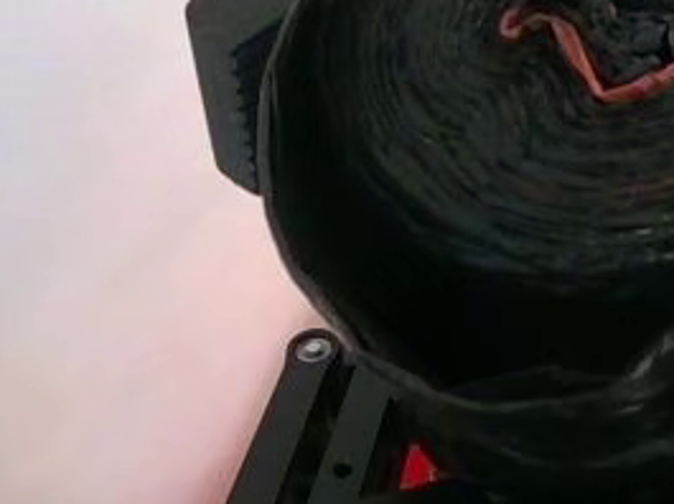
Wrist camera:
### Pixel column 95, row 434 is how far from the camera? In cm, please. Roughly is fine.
33 centimetres.

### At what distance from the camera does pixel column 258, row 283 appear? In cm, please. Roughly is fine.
41 centimetres.

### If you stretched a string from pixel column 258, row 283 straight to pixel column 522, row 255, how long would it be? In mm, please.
339 millimetres.

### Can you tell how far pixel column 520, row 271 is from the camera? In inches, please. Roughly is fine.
3 inches.

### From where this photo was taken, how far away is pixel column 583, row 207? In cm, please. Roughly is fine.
7 centimetres.

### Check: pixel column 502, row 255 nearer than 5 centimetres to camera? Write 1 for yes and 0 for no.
0

